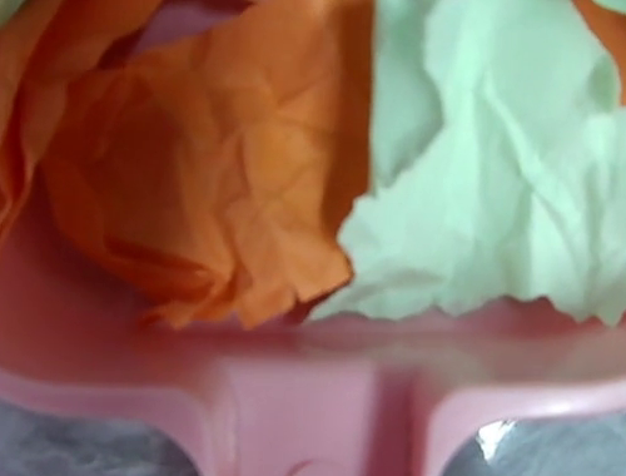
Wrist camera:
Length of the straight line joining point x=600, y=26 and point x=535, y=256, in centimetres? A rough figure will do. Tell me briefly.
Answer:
About 3 cm, straight-line.
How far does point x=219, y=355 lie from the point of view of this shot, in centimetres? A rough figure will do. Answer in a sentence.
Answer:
It's 6 cm away.
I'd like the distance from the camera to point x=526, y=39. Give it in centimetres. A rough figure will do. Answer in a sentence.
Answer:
Its depth is about 6 cm.
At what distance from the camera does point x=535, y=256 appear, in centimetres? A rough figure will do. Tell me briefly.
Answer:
7 cm, roughly.
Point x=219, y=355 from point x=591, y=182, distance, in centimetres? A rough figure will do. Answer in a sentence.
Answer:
The distance is about 5 cm.
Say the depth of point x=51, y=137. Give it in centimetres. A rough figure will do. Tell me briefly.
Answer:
Approximately 7 cm.
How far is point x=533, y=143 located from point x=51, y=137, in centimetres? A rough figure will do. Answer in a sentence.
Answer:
They're about 7 cm apart.
